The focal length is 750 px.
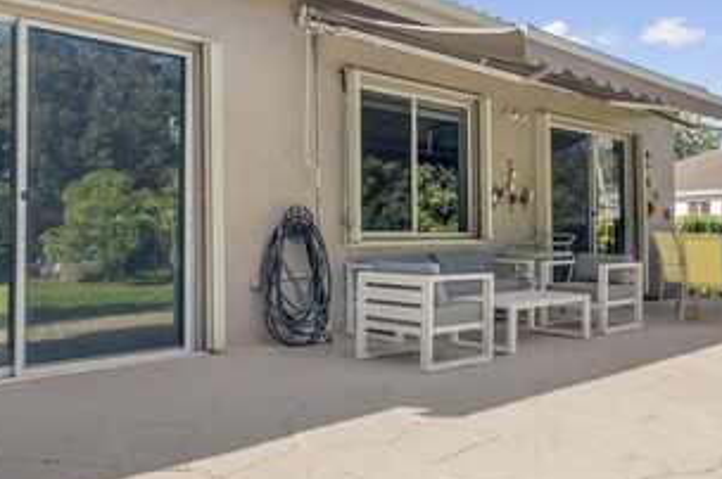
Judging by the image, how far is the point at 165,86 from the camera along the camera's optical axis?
6359 mm

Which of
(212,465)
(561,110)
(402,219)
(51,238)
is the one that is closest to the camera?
(212,465)

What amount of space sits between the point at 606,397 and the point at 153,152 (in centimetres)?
401

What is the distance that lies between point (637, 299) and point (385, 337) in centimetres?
329

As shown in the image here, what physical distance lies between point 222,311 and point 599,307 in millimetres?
4028

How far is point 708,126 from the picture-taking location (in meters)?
9.66

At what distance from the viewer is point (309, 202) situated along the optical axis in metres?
7.29

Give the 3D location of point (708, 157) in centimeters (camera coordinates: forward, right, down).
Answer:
(3040, 1484, -349)

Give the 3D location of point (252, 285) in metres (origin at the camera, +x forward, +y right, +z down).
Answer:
(6.89, -0.94, 0.39)

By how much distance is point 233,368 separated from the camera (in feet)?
19.3

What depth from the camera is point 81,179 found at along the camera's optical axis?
19.3 feet

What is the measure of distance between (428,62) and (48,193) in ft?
14.3

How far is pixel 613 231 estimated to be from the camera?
11.6 metres

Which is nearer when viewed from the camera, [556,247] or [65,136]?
[65,136]

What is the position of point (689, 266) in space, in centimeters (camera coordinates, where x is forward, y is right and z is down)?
(857, 390, 32)

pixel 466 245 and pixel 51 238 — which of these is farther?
pixel 466 245

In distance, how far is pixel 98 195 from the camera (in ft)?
19.7

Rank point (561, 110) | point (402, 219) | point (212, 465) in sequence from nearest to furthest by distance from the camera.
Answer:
point (212, 465) → point (402, 219) → point (561, 110)

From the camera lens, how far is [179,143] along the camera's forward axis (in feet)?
21.2

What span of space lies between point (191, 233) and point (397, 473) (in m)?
3.65

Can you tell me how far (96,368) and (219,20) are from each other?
3.00 metres

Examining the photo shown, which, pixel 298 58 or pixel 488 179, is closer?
pixel 298 58

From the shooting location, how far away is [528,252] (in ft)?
31.3
